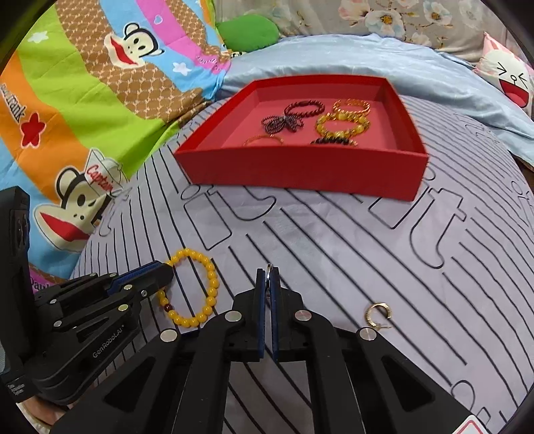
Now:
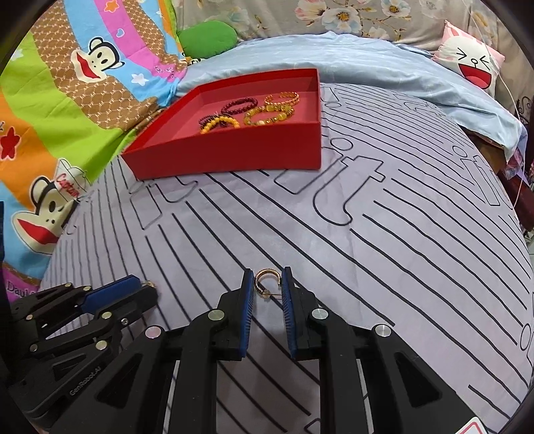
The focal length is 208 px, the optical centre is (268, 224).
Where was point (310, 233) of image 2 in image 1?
[410, 275]
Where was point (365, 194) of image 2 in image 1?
[452, 234]
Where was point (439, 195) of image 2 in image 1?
[505, 238]
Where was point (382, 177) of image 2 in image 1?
[464, 215]
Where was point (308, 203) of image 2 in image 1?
[406, 241]
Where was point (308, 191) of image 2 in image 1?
[404, 227]
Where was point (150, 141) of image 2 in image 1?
[207, 140]
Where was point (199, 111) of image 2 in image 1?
[255, 108]
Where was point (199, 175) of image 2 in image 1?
[276, 190]
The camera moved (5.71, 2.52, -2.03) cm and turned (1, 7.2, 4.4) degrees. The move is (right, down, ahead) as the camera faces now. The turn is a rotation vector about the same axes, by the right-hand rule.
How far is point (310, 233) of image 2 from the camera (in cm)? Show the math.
Same point in image 1: (410, 275)
Lens distortion: too large to triangulate
Depth by eye ~ 15.2 cm
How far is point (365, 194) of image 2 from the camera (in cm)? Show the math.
Same point in image 1: (452, 234)
Lens distortion: too large to triangulate
Depth by eye ~ 16.2 cm
